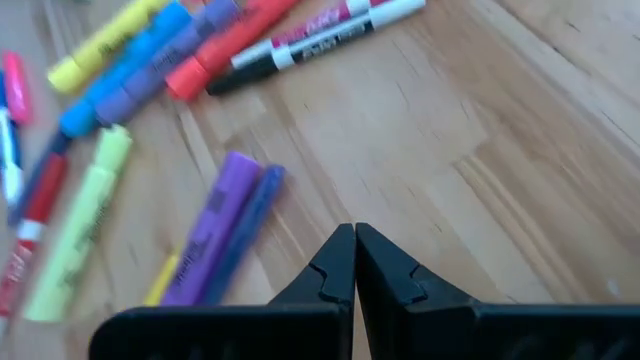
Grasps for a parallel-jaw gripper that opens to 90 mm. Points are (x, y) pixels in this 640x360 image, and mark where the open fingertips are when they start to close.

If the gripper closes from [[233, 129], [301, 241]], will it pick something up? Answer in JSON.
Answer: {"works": true}

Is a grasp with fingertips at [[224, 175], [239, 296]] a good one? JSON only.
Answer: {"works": false, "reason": "slips"}

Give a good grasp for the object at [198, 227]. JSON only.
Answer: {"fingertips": [[196, 216], [270, 252]]}

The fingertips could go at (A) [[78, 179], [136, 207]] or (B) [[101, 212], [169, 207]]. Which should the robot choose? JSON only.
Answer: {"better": "A", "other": "finger_hits_object"}

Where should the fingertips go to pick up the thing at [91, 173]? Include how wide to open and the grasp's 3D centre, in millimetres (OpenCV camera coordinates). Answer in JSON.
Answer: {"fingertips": [[51, 243], [122, 236]], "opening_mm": 60, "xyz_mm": [-151, 37, 201]}

